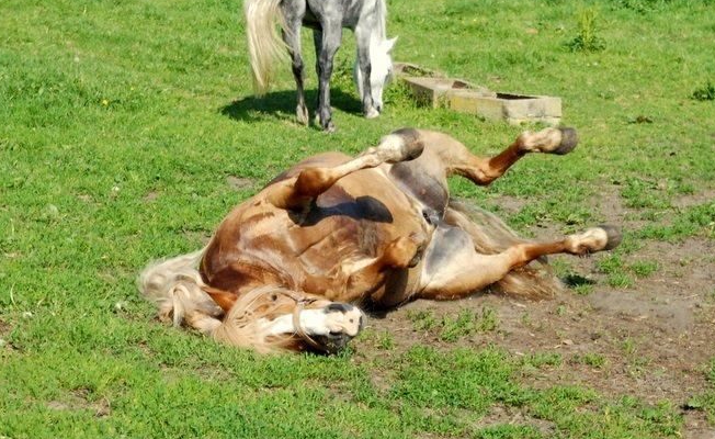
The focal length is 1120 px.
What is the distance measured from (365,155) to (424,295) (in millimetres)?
983

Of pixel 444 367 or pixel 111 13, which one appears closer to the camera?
pixel 444 367

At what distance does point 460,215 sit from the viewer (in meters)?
7.39

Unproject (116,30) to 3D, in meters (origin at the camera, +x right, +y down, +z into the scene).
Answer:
(-3.16, -2.48, 14.86)

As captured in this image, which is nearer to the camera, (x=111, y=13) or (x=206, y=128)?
(x=206, y=128)

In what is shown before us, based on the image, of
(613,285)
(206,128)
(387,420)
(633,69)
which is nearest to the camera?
(387,420)

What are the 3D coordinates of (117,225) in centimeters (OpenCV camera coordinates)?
(-166, 4, 782)

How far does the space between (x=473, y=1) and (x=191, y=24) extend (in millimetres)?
5279

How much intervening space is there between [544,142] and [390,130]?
4124 mm

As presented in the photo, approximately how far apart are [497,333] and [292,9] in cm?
624

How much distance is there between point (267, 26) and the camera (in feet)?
37.5

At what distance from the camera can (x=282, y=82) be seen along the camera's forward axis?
13928mm

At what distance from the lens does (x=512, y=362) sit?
589 centimetres

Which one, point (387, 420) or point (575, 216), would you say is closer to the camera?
point (387, 420)

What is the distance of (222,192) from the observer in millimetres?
8876

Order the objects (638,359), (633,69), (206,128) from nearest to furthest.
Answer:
(638,359), (206,128), (633,69)

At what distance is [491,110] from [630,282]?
521 cm

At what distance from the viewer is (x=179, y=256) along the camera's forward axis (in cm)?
674

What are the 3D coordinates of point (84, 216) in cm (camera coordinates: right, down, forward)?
(-191, -2, 790)

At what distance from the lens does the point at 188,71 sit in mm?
13362

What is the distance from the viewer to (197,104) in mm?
11840

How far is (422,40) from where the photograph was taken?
1668 centimetres

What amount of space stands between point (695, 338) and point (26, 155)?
5.51 meters
